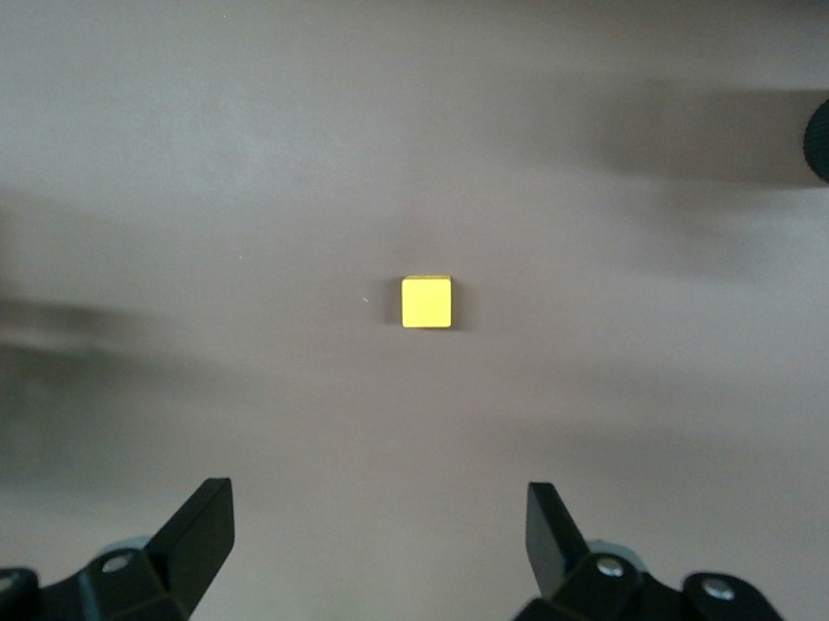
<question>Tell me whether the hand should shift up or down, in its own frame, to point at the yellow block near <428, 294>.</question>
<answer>Move the gripper up.</answer>
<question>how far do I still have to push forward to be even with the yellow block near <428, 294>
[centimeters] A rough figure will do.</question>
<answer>I'd say 35 cm.</answer>
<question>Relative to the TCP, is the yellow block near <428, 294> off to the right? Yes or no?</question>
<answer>yes</answer>
